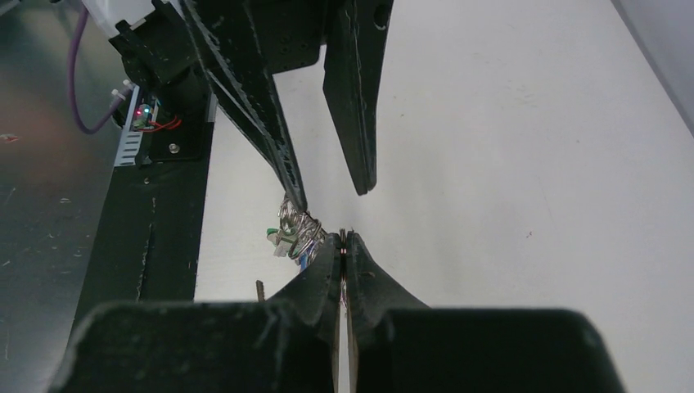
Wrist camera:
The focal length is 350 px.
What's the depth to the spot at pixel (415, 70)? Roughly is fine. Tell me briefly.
Around 56 cm.
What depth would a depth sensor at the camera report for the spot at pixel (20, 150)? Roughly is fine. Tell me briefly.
Close to 48 cm.
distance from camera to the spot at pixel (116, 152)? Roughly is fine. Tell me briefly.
Somewhere near 48 cm.
